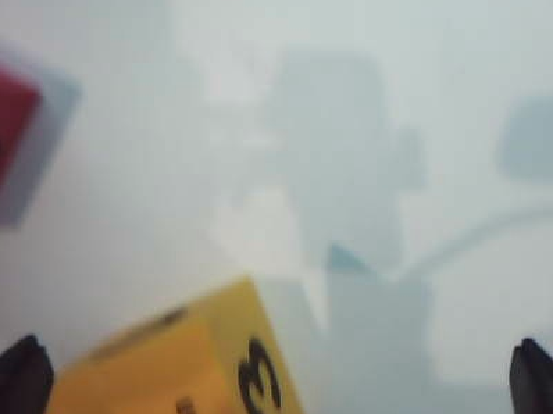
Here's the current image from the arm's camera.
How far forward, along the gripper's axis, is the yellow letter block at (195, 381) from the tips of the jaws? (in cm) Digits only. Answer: 3.1
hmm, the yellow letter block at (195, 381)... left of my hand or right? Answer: left
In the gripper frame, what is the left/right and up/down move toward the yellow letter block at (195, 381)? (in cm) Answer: 2.6 left; 4.9 down
